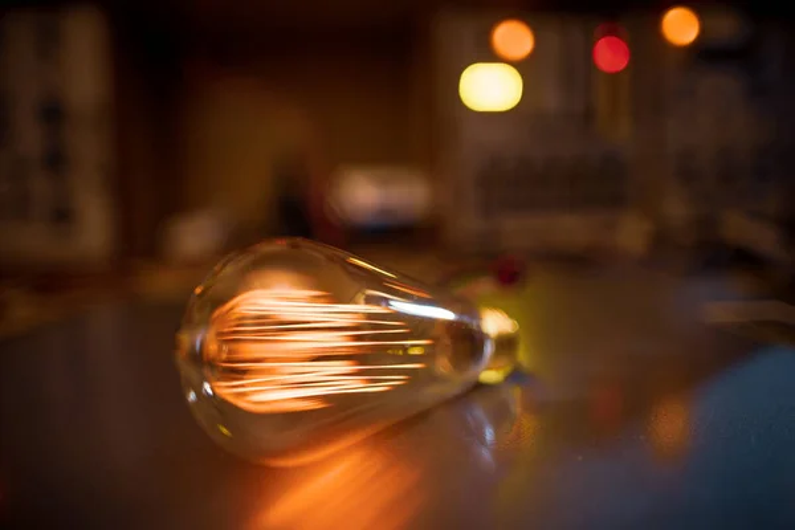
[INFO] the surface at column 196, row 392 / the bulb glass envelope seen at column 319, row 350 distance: 4 centimeters
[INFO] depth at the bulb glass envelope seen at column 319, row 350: 27 centimeters
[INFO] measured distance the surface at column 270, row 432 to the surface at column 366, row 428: 3 centimeters
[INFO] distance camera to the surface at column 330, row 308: 27 centimeters
